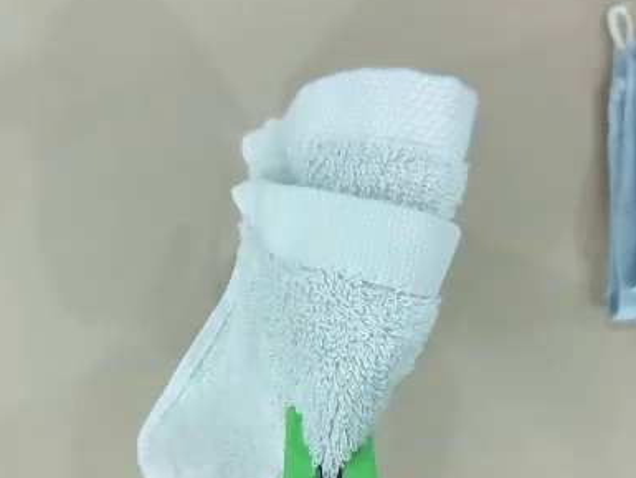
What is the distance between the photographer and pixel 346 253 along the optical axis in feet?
0.412

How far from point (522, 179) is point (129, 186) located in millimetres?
244

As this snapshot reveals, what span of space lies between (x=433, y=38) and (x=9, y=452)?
40.9 centimetres

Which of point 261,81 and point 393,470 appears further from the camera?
point 393,470

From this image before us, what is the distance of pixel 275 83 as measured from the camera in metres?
0.353

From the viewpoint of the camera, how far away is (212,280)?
367mm

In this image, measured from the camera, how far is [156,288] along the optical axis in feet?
1.206

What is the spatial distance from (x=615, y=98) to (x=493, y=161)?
0.304 ft

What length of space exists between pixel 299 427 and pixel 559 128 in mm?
298

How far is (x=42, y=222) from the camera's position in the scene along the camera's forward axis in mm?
363

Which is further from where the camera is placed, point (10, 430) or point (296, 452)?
point (10, 430)

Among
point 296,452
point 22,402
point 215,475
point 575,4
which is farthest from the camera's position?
point 22,402

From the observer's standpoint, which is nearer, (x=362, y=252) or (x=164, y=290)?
(x=362, y=252)

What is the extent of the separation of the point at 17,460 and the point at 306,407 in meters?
0.357

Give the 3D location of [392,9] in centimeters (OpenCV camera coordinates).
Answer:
(4.5, -14.1, 34.8)

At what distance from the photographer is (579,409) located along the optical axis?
377 mm

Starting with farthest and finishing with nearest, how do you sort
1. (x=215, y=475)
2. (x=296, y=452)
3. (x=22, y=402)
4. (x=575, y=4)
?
(x=22, y=402) > (x=575, y=4) > (x=215, y=475) > (x=296, y=452)

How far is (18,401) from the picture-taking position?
0.377 m

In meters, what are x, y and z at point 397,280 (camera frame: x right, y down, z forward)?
(0.016, 0.008, 0.121)

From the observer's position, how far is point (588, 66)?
0.351 m

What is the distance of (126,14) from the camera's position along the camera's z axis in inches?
13.69

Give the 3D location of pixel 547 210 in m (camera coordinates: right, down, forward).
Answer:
(0.145, -0.020, 0.362)

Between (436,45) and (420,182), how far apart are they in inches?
10.06
